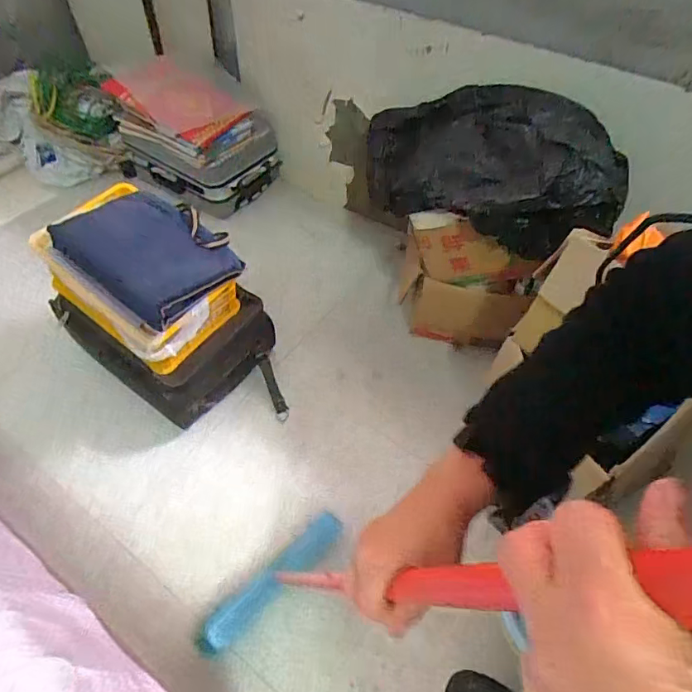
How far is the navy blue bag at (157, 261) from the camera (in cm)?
113.1
